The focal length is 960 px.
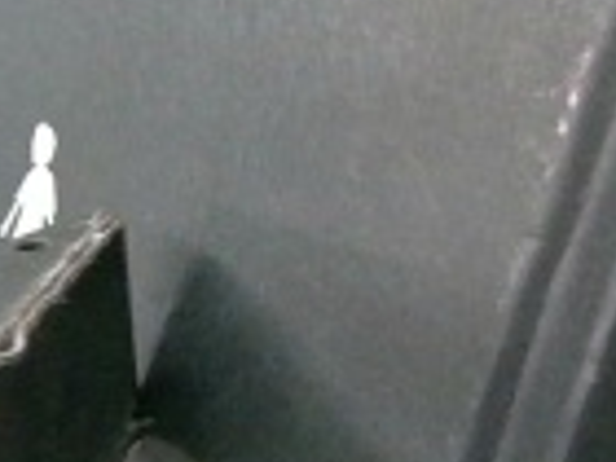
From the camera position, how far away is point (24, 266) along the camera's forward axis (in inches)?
3.44

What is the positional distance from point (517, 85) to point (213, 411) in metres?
0.04

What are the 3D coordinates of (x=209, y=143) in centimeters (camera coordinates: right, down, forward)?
(-0.9, -0.9, 9.5)

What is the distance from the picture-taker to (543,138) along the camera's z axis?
2.66 inches

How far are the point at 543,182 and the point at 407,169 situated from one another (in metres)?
0.01

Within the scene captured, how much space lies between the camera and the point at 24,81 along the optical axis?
0.444 feet

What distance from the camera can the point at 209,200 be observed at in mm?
92

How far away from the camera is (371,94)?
0.261 ft

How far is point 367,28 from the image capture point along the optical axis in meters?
0.08

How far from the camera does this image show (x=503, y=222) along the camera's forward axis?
0.227 ft

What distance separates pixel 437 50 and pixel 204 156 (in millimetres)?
28

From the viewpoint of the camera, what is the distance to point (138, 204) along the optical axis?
100mm

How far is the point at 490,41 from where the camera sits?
2.84 inches

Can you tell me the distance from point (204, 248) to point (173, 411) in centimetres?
1.6

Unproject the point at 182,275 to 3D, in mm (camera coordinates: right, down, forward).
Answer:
(-12, 4, 94)

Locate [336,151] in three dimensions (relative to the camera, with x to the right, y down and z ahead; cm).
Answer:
(0.3, -0.7, 8.2)

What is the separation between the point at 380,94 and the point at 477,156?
1.1cm

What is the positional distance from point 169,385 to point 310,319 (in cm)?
2.0
